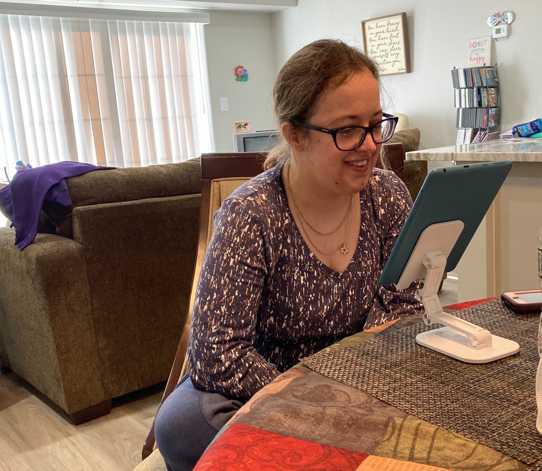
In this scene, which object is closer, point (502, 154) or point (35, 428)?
point (502, 154)

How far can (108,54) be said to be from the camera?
4992 mm

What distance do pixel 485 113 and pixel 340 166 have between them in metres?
3.38

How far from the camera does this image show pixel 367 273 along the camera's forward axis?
1188mm

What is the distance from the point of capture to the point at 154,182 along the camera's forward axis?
229 centimetres

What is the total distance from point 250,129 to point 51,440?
4.24m

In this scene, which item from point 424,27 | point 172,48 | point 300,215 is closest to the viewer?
point 300,215

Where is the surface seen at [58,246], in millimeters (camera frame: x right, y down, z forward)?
(-798, 43, 2084)

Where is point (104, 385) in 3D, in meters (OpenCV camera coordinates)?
(-0.68, 0.61, 2.24)

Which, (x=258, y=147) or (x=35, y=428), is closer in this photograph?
(x=35, y=428)

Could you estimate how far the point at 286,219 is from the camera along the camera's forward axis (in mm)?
1146

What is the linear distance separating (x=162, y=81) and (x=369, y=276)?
459cm

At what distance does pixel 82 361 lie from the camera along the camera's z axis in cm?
216

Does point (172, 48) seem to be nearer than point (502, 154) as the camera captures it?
No

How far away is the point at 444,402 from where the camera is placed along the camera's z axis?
0.61 metres

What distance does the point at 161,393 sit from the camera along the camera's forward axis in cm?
249

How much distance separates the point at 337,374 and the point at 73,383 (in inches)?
68.4

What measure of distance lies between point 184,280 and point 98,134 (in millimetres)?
3028

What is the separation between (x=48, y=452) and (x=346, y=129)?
1694mm

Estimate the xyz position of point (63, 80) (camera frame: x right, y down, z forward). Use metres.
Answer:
(-1.80, -1.34, 4.79)

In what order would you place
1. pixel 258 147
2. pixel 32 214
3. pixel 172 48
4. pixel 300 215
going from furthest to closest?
pixel 172 48, pixel 258 147, pixel 32 214, pixel 300 215

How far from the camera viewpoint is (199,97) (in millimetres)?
5570

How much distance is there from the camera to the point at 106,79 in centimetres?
499
